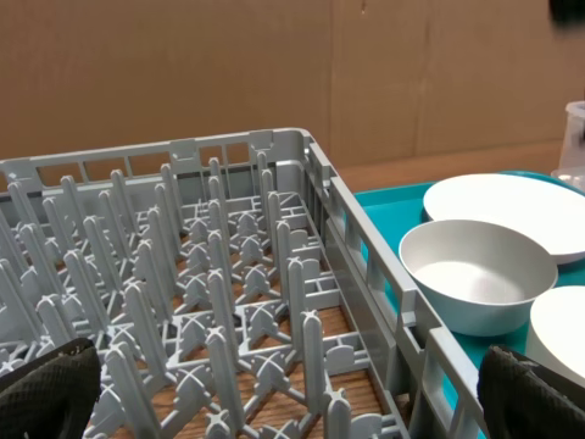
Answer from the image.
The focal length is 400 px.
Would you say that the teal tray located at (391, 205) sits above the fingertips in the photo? yes
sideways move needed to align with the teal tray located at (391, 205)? 12.8 centimeters to the right
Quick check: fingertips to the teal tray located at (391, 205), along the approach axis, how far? 39.5 centimeters
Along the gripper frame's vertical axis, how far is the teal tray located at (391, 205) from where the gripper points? 13.3 centimeters down
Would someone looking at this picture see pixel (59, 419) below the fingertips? yes
